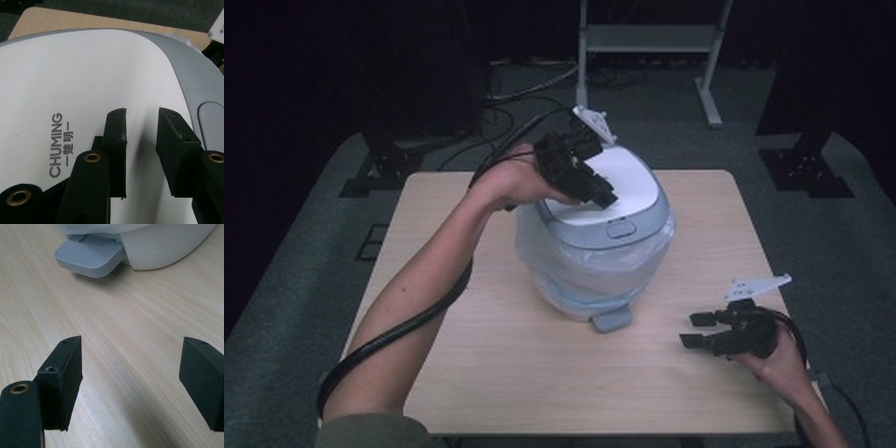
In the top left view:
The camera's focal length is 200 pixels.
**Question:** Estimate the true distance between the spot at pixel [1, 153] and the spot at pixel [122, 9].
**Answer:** approx. 58.2 inches

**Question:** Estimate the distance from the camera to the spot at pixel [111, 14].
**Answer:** approx. 54.0 inches

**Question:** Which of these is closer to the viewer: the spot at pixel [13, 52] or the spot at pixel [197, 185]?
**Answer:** the spot at pixel [197, 185]

